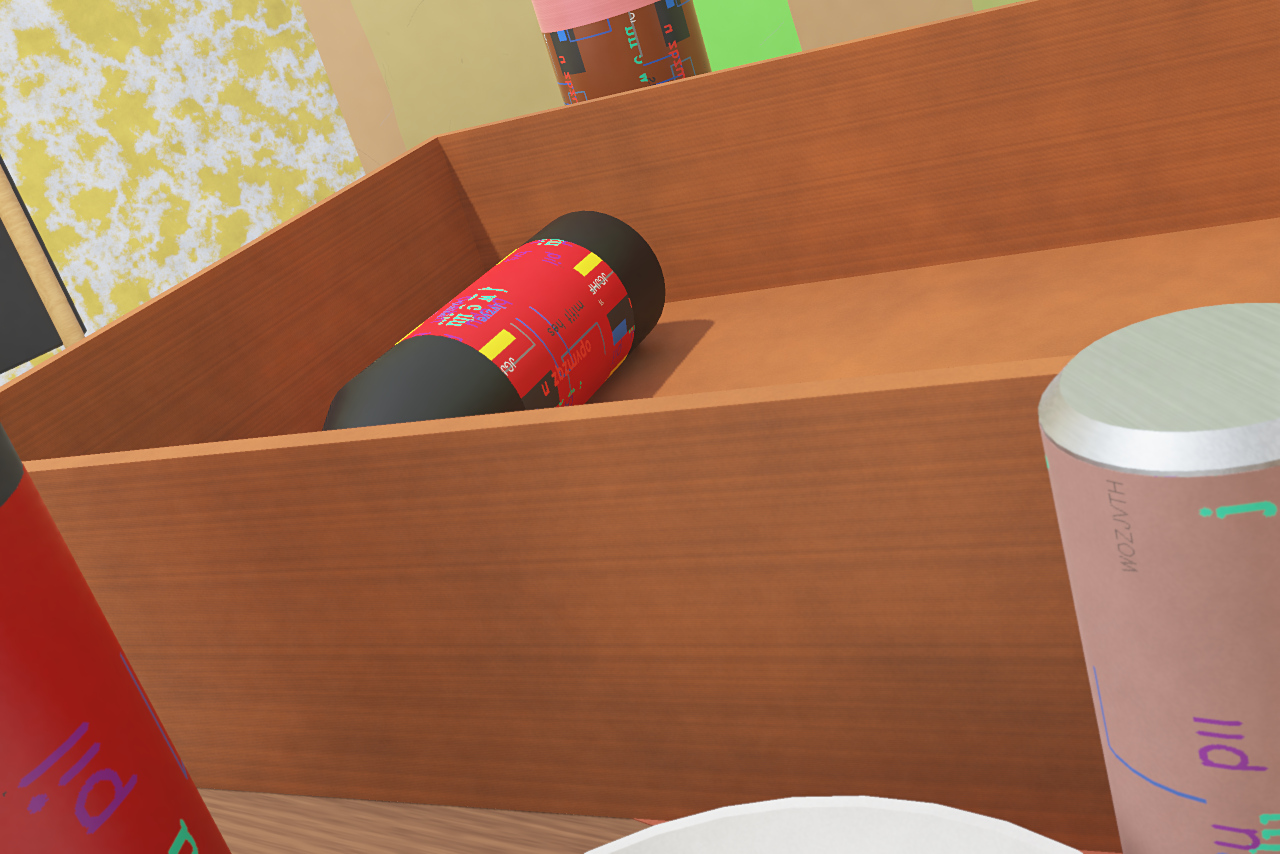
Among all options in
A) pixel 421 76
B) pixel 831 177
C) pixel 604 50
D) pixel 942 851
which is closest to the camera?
pixel 942 851

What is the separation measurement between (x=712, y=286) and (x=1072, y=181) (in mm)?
197

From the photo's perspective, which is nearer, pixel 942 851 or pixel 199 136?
pixel 942 851

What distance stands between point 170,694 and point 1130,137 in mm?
467

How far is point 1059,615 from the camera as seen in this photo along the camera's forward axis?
275mm

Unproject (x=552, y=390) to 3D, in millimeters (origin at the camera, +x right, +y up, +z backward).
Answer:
(-37, 16, -565)

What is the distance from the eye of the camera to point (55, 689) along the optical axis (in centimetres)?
25.5

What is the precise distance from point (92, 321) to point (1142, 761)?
2.666m

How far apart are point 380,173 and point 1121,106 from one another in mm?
369

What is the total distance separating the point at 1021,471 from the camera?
263 mm

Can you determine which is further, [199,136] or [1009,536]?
[199,136]

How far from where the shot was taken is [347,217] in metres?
0.676

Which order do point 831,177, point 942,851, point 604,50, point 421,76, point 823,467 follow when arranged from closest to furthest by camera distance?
1. point 942,851
2. point 823,467
3. point 831,177
4. point 604,50
5. point 421,76

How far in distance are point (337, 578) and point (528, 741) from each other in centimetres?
6.8

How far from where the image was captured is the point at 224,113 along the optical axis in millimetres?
2744

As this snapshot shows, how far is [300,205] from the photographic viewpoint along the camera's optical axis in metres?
2.879

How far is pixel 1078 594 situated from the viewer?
0.220m

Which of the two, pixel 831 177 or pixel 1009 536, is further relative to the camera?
pixel 831 177

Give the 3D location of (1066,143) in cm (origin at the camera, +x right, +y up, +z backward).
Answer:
(19.8, 13.1, -61.5)

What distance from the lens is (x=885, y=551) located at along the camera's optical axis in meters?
0.284

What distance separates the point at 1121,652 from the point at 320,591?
0.737 feet

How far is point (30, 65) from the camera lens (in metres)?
2.483

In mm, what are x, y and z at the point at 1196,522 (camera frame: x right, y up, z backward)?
(80, -14, -190)
